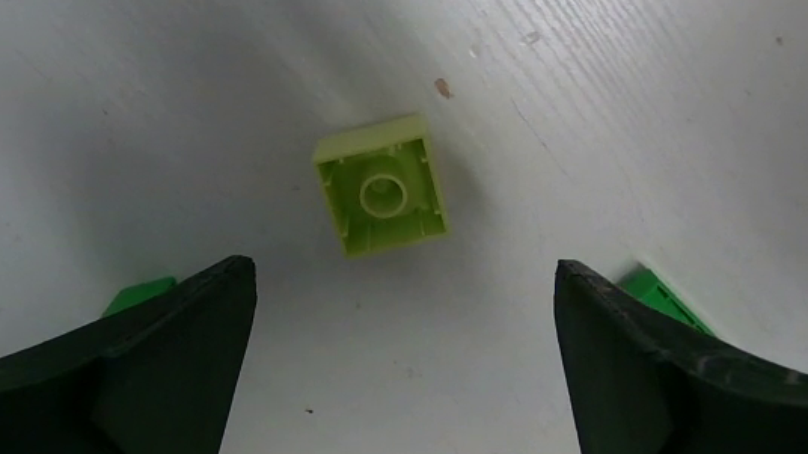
Operator: how far do I still have to push forward to be even with the small green brick @ (x=379, y=180)
Answer in mm.
Robot: 30 mm.
Operator: What lateral correction lines the TCP up with the small green brick @ (x=379, y=180)? Answer in mm.
Robot: Left: 7 mm.
